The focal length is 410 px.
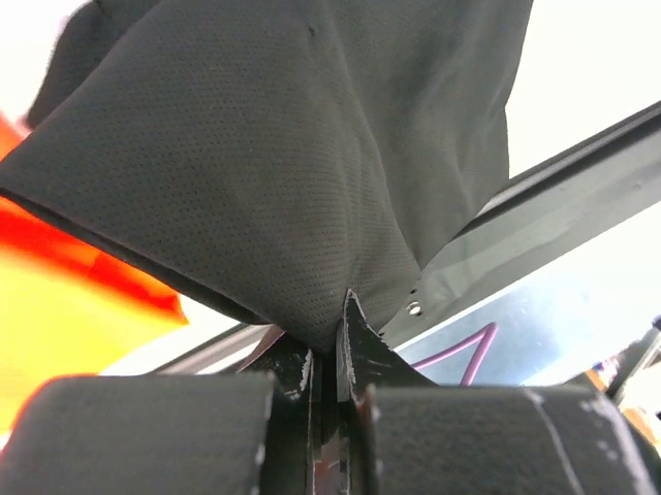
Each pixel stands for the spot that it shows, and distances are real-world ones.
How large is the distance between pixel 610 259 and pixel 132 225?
53.3cm

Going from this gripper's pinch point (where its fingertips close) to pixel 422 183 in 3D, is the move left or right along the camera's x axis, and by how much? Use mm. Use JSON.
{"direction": "right", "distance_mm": 57}

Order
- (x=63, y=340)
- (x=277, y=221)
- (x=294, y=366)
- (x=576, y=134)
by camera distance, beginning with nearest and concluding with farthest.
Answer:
1. (x=294, y=366)
2. (x=277, y=221)
3. (x=63, y=340)
4. (x=576, y=134)

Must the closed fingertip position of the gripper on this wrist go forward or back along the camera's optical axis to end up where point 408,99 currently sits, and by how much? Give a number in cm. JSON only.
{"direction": "forward", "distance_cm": 7.3}

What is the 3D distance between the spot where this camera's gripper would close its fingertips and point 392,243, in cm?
5.5

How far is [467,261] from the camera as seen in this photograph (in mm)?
363

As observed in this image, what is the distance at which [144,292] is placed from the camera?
0.757 feet

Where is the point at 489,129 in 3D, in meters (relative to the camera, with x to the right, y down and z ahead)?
(0.101, -0.080, 0.268)

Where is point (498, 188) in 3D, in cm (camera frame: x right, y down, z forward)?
(12.6, -4.7, 31.3)

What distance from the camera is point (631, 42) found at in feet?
0.874

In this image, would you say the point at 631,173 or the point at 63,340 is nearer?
the point at 63,340

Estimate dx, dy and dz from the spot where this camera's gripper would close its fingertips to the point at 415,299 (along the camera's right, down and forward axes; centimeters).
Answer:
(7.2, 2.6, 21.1)

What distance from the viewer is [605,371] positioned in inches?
34.76

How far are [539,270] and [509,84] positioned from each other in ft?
0.783

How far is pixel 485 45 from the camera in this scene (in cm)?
22.2

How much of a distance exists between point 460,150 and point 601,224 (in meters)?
0.241

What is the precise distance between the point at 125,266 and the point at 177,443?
0.218m

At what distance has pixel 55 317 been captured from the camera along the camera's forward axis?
0.686ft

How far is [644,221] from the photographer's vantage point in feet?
1.441

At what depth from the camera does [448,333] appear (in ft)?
1.445

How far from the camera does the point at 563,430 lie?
31mm

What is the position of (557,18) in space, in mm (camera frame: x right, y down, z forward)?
(128, -134, 232)

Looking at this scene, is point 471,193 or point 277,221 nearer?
point 277,221

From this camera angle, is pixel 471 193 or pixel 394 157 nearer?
pixel 394 157

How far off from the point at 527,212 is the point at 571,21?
0.155 m

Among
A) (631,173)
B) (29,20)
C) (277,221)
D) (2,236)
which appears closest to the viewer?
(277,221)
